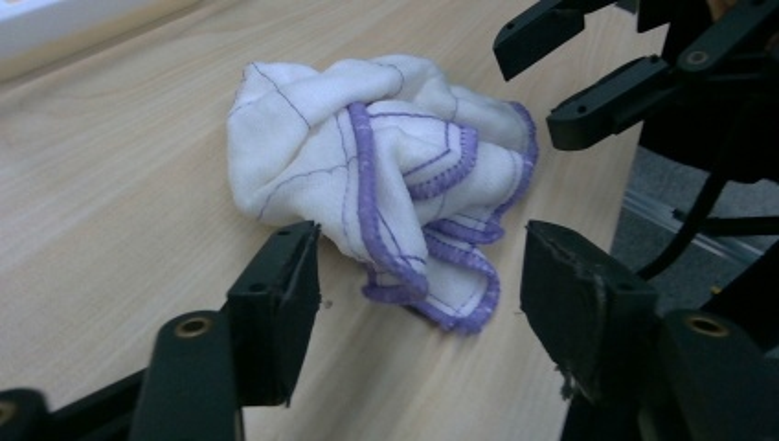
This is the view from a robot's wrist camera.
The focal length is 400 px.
For a 90 millimetres opening, is the cloth narrow enough? Reply YES or NO.
NO.
